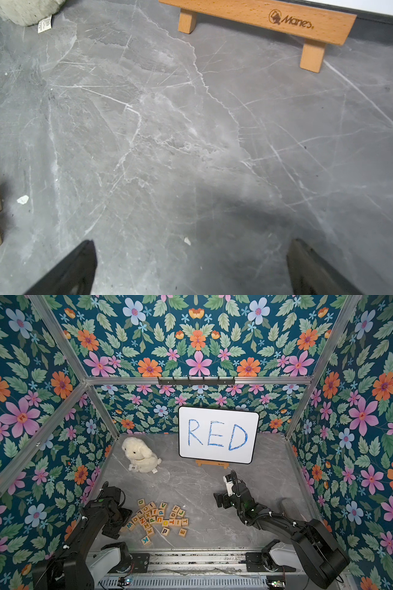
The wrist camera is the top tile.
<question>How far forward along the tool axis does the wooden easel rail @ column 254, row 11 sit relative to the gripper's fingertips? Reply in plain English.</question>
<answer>The forward distance from the fingertips along the approach axis to the wooden easel rail @ column 254, row 11 is 0.147 m.</answer>
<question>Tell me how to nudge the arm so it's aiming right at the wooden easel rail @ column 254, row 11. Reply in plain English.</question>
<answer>For a straight-on approach to the wooden easel rail @ column 254, row 11, shift the end effector 0.059 m right and 0.098 m up.</answer>
